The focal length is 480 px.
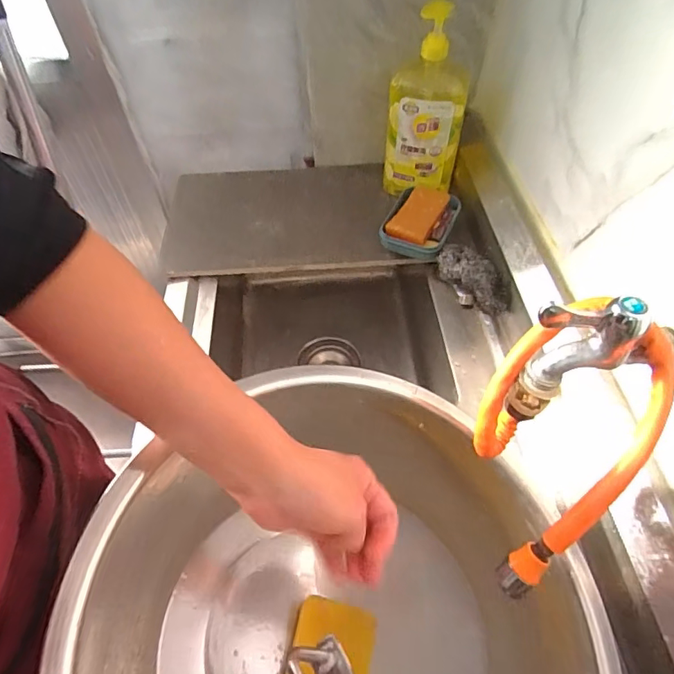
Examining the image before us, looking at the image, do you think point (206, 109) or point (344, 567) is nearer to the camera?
point (344, 567)

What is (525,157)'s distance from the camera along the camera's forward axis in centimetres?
66.1

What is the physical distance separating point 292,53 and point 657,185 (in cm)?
69.5

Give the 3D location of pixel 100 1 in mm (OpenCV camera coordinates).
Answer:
(-410, -580, 787)

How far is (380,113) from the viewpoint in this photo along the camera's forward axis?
2.704 feet

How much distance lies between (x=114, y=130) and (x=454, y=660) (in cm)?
108.5

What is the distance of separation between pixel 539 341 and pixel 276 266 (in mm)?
446

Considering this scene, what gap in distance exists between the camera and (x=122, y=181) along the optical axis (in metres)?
1.101

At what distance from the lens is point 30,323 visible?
0.294 meters

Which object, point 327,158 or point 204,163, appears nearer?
point 327,158

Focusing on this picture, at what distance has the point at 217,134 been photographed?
102.5cm

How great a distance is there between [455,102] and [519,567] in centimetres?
58.1

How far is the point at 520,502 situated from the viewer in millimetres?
447

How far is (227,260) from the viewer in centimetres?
70.9

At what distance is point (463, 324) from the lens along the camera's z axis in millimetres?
669

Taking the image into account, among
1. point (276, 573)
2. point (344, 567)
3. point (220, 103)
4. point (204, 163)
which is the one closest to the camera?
point (344, 567)

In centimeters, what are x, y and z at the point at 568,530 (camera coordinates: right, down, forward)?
(15.6, 12.9, 34.0)

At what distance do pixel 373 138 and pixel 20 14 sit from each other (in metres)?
0.638

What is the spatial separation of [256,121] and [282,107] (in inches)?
2.64

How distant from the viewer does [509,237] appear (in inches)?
25.37

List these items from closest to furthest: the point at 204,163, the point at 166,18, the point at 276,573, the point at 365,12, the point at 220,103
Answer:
the point at 276,573 < the point at 365,12 < the point at 166,18 < the point at 220,103 < the point at 204,163

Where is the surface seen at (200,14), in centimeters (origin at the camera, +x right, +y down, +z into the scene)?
(-23.9, -56.5, 80.1)

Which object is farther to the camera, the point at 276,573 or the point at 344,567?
the point at 276,573
